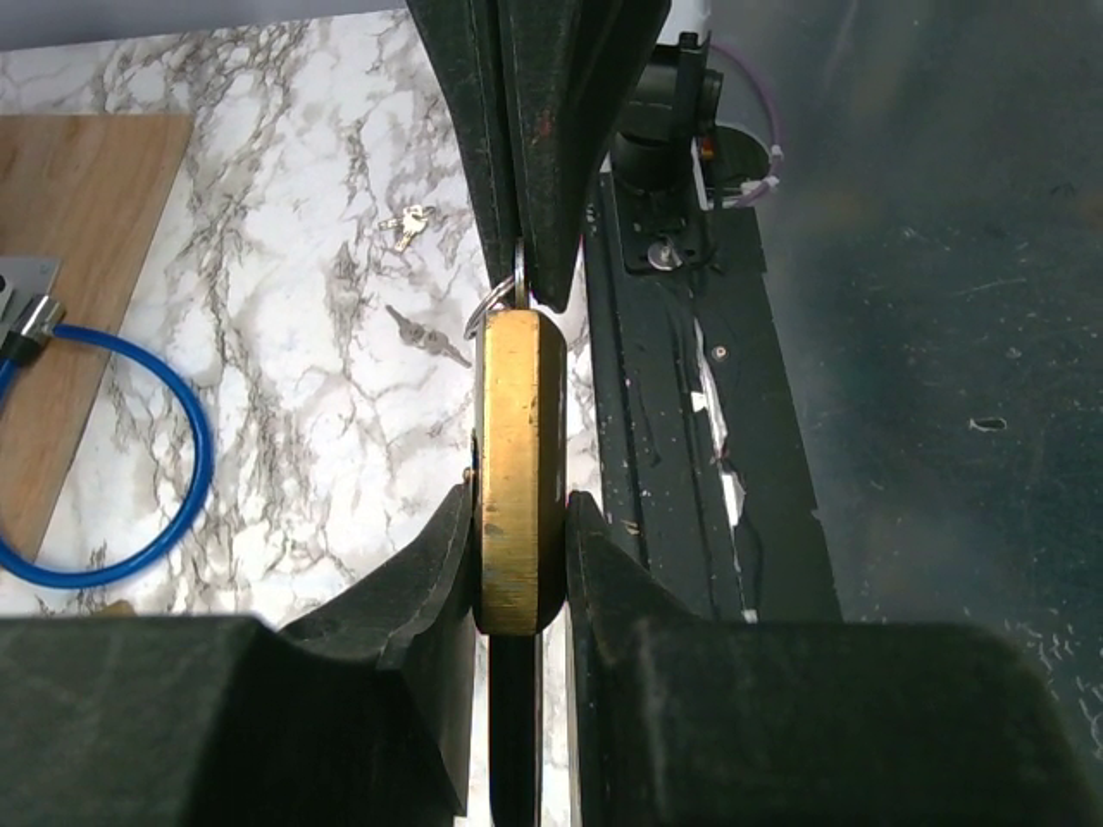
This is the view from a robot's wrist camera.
The overall length of the brass padlock works out to 51 mm.
The marble lies at roughly 583 mm from the camera.
The marble seen at (269, 283) and the brass padlock seen at (523, 348) sit about 549 mm from each other.
